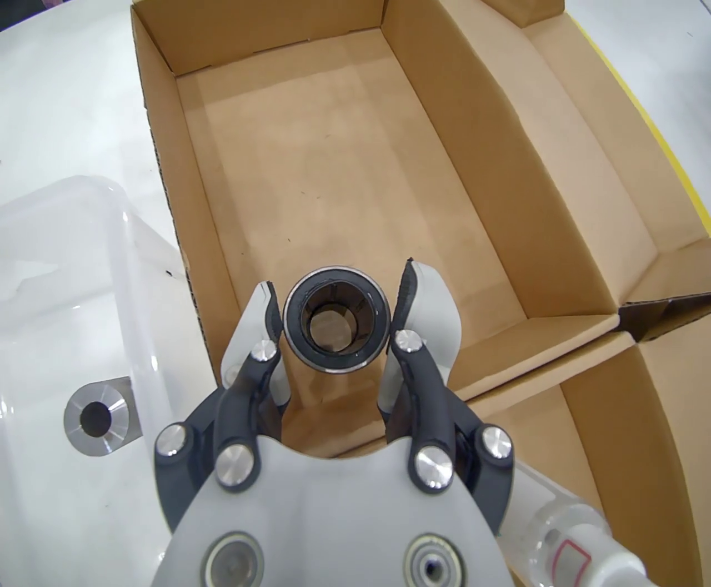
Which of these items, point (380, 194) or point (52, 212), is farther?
point (380, 194)

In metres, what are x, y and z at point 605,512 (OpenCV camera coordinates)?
(0.202, 0.176, 0.175)

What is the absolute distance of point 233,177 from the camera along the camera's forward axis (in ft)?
0.694

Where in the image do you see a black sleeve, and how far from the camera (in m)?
[334, 361], 0.116 m

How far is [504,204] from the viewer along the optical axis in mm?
186

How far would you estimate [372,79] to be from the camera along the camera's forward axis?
0.235 metres

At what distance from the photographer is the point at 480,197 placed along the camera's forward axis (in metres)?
0.204

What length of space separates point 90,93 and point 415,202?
0.316 metres

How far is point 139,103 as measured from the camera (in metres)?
0.227

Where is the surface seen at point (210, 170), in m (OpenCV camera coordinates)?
(-0.108, -0.091, 0.211)

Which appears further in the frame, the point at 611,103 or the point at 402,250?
the point at 611,103

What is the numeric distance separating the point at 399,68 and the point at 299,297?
9.81 inches

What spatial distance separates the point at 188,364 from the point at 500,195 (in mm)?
221

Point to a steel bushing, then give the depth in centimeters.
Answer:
(98, 416), 13.3 centimeters

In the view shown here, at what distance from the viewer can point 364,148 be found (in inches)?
8.68

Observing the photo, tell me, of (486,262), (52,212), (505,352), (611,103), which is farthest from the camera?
(611,103)

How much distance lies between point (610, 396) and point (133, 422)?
285 mm

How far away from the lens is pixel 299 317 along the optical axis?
4.72 inches

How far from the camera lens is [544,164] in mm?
152
